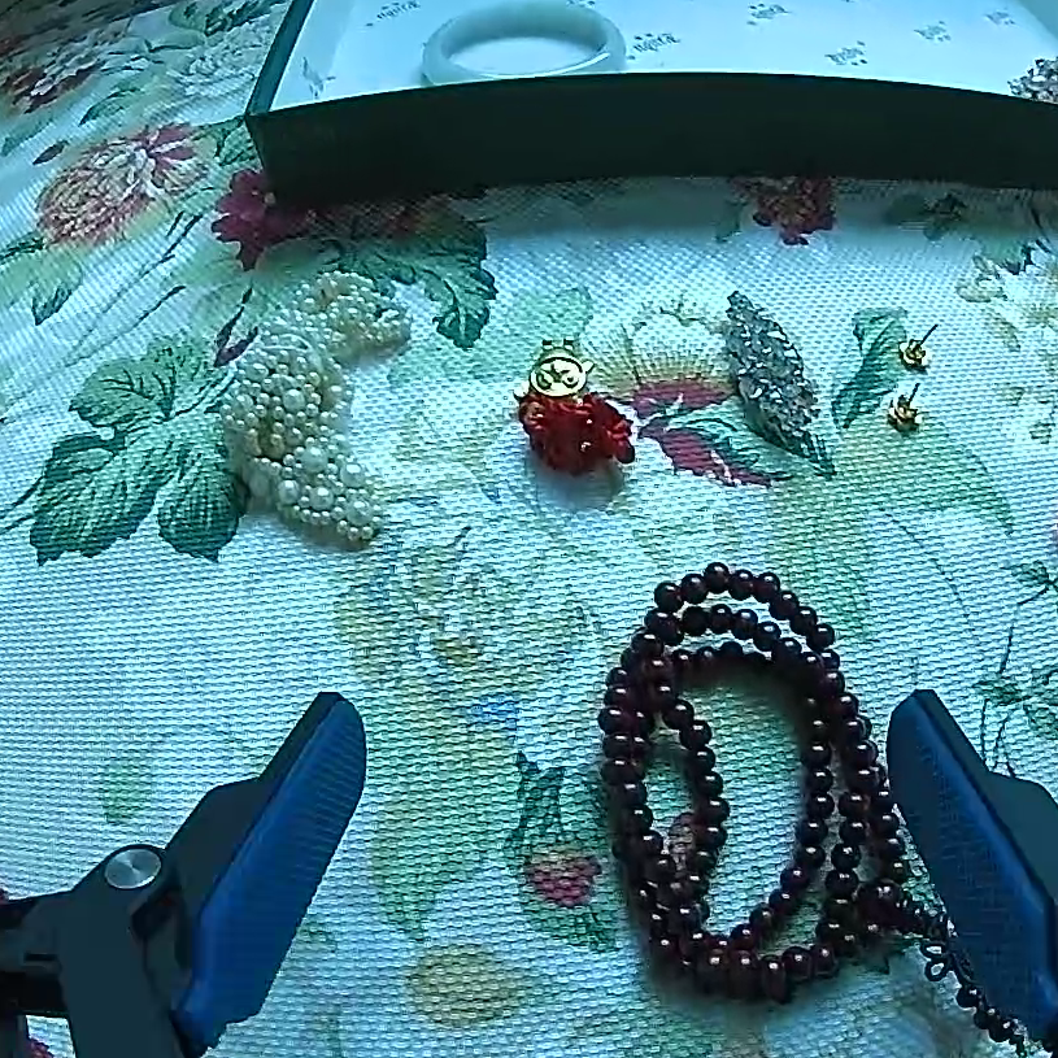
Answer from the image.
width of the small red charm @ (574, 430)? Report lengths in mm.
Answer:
17
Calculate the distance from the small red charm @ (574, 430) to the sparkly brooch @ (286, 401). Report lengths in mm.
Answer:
61
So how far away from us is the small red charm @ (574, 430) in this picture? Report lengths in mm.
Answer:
158
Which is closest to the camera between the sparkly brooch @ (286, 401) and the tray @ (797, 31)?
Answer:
sparkly brooch
